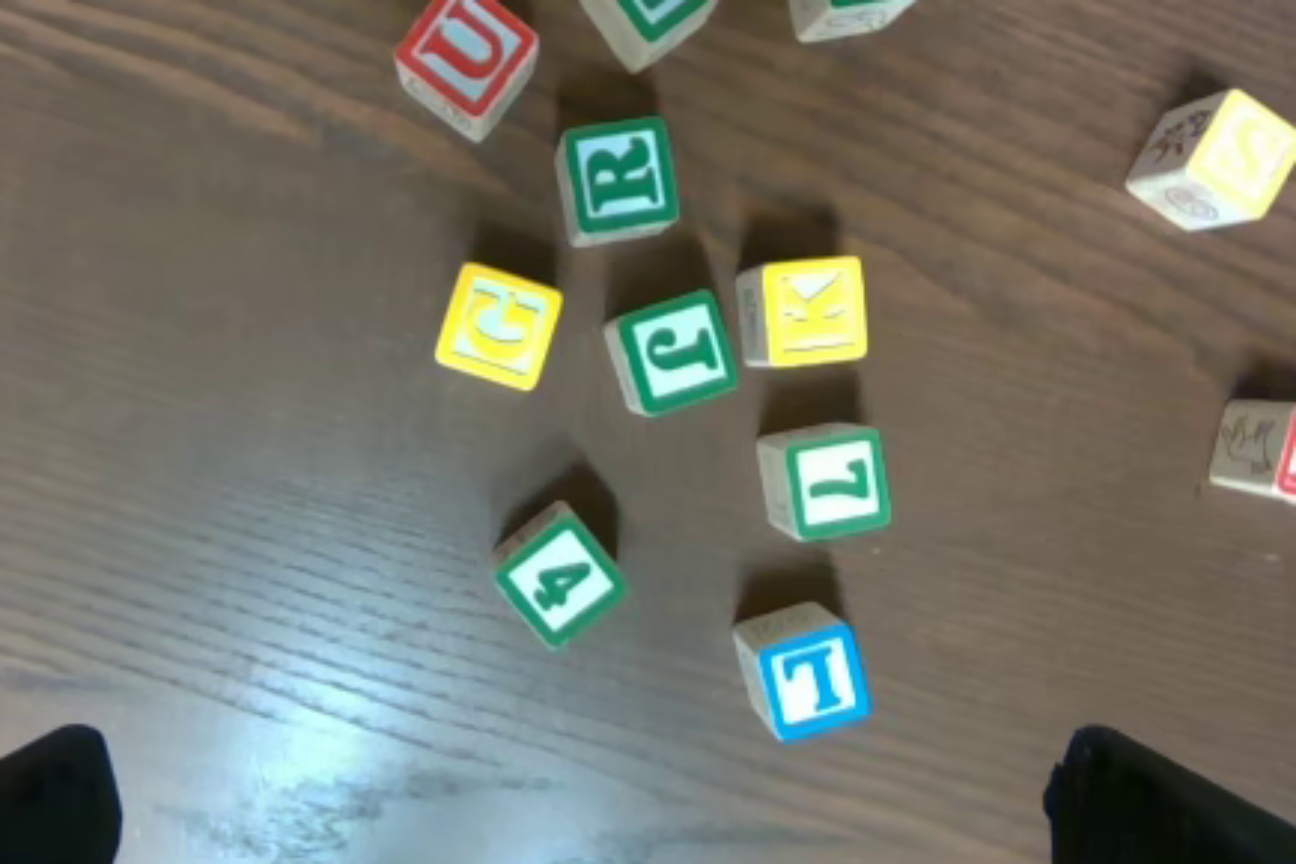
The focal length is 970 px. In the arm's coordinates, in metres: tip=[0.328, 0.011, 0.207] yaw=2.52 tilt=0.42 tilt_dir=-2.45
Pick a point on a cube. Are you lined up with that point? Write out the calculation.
Cube: at (802, 674)
Going straight down, the gripper lands at: (494, 513)
Offset right in the picture ≈ 0.092 m
Offset up in the picture ≈ -0.045 m
Picture right, in the arm's axes = (cos(yaw), sin(yaw)) = (cos(2.52), sin(2.52)) = (-0.813, 0.582)
Picture up, in the arm's axes = (-sin(yaw), cos(yaw)) = (-0.582, -0.813)
Move = offset right · picture right + offset up · picture up = 0.092 · (-0.813, 0.582) + (-0.045) · (-0.582, -0.813) = (-0.049, 0.090) m
New position = tip + move = (0.328, 0.011) + (-0.049, 0.090) = (0.279, 0.101) m
Distance to move = √((-0.049)² + 0.090²) = 0.102 m
Lined up (within 0.02 m)? 0.102 ≥ 0.02, so no
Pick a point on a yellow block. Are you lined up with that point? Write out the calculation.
Yellow block: at (504, 308)
Going straight down, the gripper lands at: (494, 513)
Offset right in the picture ≈ 0.002 m
Offset up in the picture ≈ 0.063 m
Picture right, in the arm's axes = (cos(yaw), sin(yaw)) = (cos(2.52), sin(2.52)) = (-0.813, 0.582)
Picture up, in the arm's axes = (-sin(yaw), cos(yaw)) = (-0.582, -0.813)
Move = offset right · picture right + offset up · picture up = 0.002 · (-0.813, 0.582) + 0.063 · (-0.582, -0.813) = (-0.038, -0.050) m
New position = tip + move = (0.328, 0.011) + (-0.038, -0.050) = (0.290, -0.039) m
Distance to move = √((-0.038)² + (-0.050)²) = 0.063 m
Lined up (within 0.02 m)? 0.063 ≥ 0.02, so no
